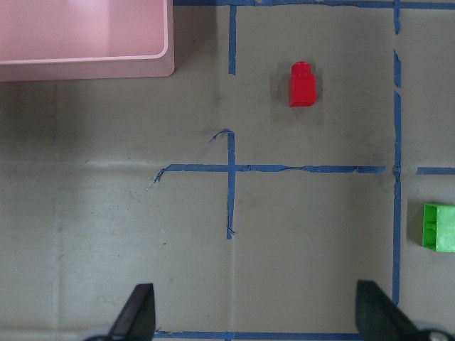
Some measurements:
Would at least one of these be false in the camera view: 'the green block at 439,227 is left of the gripper', 'the gripper is right of the green block at 439,227'?
A. no
B. yes

B

Relative to the box at 85,67, is the camera's pointing error a rightward one?
A. no
B. yes

B

Trading the positions of the green block at 439,227 and the red block at 301,85, which of them, the red block at 301,85 or the green block at 439,227, moves to the left?
A. the green block
B. the red block

A

